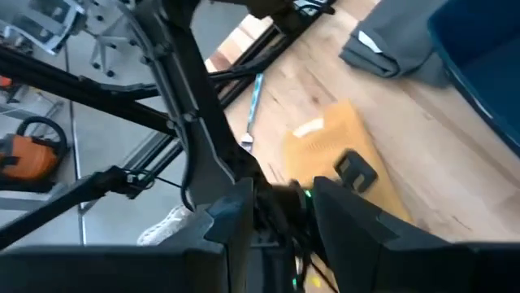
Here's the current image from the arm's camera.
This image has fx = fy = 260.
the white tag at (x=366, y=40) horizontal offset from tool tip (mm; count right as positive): +173
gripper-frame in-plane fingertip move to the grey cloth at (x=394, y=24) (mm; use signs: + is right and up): [+212, +93]
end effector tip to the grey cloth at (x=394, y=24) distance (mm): 442
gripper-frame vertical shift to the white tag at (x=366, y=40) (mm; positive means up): +68
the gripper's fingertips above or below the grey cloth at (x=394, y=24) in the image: below
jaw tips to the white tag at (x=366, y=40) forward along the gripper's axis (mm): 389
